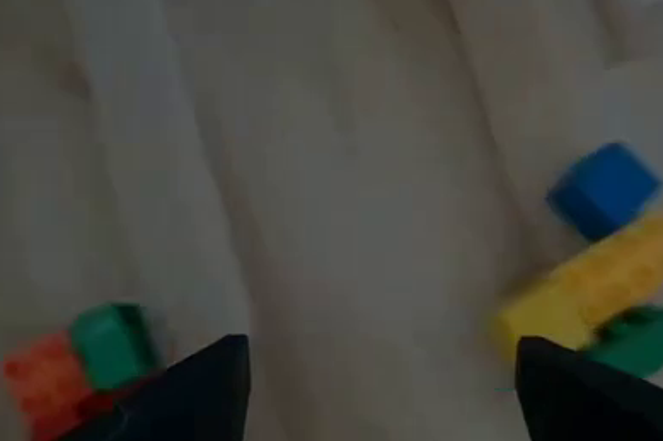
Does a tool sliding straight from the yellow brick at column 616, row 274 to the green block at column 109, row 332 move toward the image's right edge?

no

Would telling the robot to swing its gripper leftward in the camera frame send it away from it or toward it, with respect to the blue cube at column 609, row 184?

away from it

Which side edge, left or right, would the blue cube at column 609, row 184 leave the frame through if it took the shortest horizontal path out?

right

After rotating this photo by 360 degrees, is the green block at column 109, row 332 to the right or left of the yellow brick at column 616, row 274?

left

